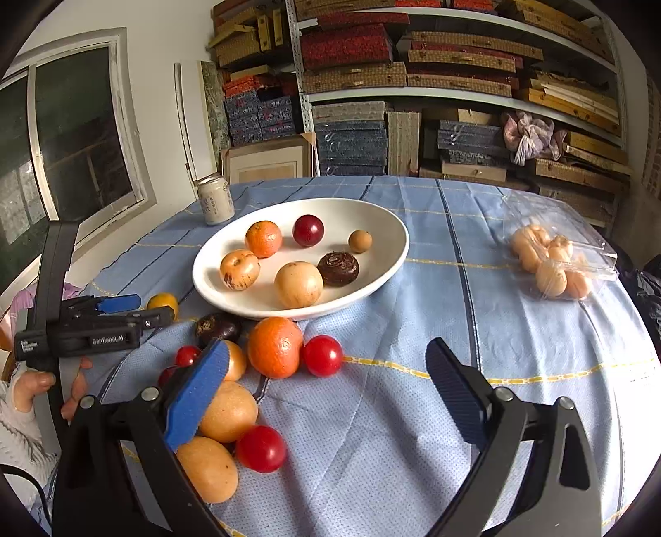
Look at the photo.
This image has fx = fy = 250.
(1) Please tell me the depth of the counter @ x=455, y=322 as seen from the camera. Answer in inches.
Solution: The camera is 8 inches from the counter @ x=455, y=322.
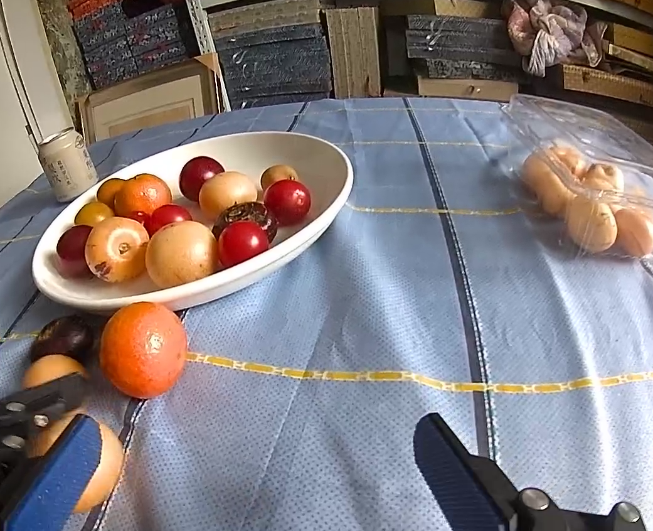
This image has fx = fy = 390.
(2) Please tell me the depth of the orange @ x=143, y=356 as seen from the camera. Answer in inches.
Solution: The camera is 6 inches from the orange @ x=143, y=356.
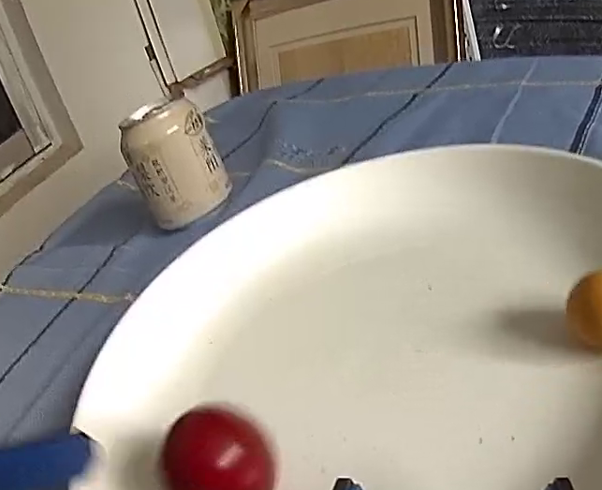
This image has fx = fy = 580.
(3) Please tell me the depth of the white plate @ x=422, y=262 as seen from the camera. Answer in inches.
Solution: The camera is 11 inches from the white plate @ x=422, y=262.
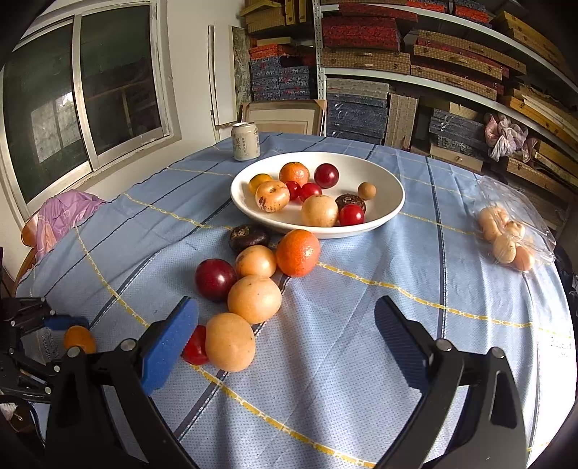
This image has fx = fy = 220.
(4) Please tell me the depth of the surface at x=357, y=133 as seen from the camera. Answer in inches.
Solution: The camera is 50 inches from the surface at x=357, y=133.
